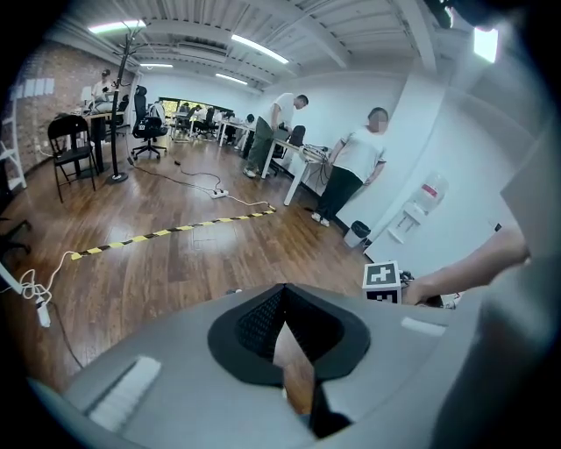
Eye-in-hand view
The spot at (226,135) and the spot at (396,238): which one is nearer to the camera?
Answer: The spot at (396,238)
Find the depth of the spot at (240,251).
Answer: 0.94 m
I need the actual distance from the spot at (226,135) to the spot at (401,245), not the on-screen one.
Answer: 5.48 m
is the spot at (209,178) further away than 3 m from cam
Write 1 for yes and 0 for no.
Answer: 0
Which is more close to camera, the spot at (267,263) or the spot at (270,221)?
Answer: The spot at (267,263)
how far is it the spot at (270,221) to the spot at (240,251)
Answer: 0.53 m
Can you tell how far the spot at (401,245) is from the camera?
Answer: 1.19 m
